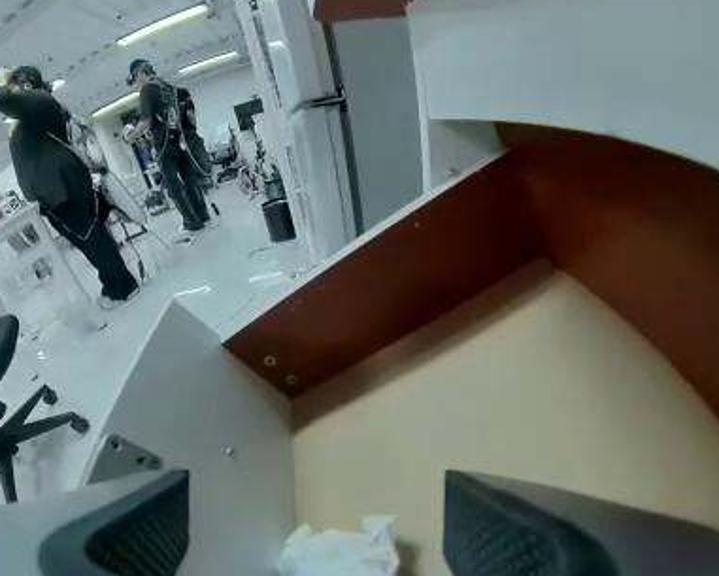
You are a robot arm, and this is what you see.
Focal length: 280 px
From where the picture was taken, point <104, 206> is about 129 centimetres away.
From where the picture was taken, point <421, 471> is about 16 centimetres away.
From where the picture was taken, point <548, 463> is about 13 centimetres away.
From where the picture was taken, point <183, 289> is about 147 centimetres away.
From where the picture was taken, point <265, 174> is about 301 centimetres away.
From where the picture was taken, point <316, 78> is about 32 centimetres away.
